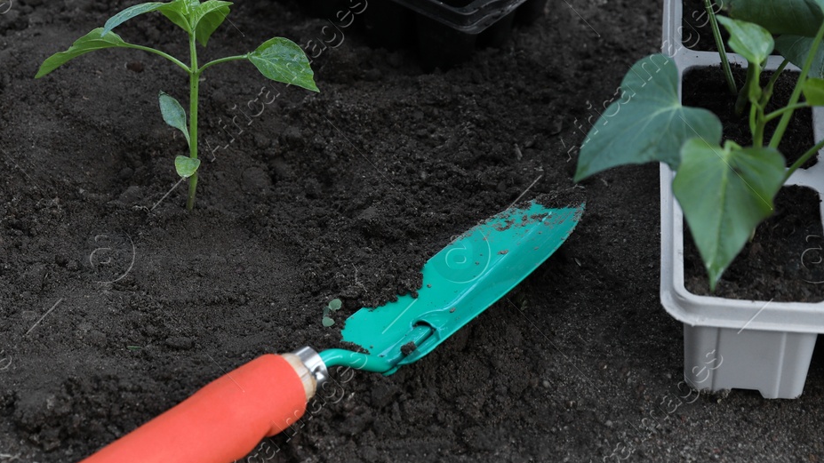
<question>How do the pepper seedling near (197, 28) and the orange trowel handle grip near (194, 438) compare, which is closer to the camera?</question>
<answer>orange trowel handle grip</answer>
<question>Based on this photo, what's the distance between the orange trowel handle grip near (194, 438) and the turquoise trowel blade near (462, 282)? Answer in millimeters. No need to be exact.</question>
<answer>150</answer>
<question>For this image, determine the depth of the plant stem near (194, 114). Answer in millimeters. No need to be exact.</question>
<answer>777</answer>
